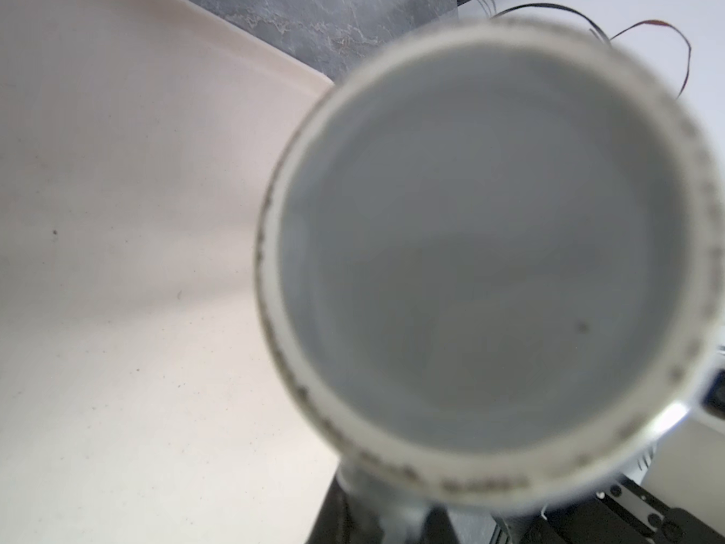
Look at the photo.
If I'm looking through this camera, how far away is the point at (6,448)?
approximately 4.6 inches
Please identify which of the point at (343,533) and the point at (87,473) is nearest the camera.
the point at (343,533)
the depth at the point at (434,536)?
approximately 2.5 inches
The point at (139,426) and the point at (202,193): which is further from the camera?
the point at (202,193)
